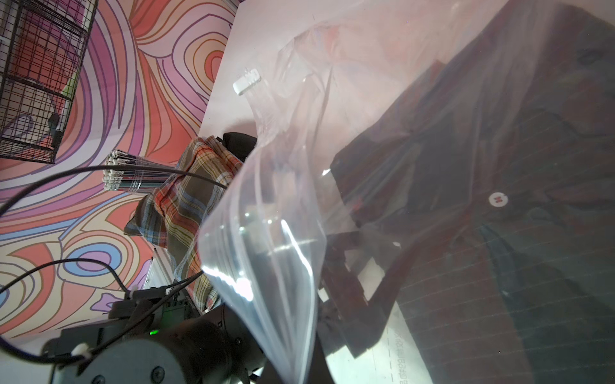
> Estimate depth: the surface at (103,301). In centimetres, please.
I'd say 63.9 centimetres.
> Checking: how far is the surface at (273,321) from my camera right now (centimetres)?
8.1 centimetres.
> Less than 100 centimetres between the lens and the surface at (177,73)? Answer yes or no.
Yes.
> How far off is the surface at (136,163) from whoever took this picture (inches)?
Roughly 18.3 inches from the viewpoint.
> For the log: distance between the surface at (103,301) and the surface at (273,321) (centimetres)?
I get 83.9 centimetres.
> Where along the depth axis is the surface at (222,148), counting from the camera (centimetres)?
Looks like 36.1 centimetres.
